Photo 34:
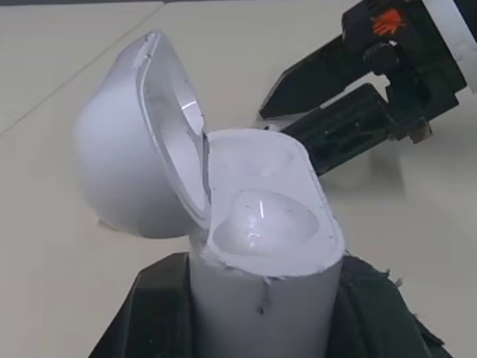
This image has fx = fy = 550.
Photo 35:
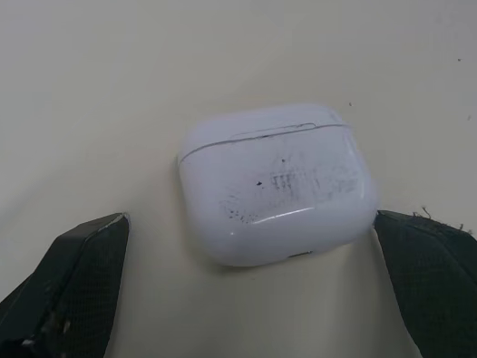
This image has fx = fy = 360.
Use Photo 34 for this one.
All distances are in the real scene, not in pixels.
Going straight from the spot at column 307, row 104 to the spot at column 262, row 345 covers 23 cm.
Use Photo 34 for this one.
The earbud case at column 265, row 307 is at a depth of 7 cm.
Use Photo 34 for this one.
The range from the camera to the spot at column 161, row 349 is 6 cm.
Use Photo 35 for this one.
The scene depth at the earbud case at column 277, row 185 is 9 cm.
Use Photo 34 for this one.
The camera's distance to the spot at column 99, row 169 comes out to 7 cm.
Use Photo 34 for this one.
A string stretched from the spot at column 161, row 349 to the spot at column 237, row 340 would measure 1 cm.
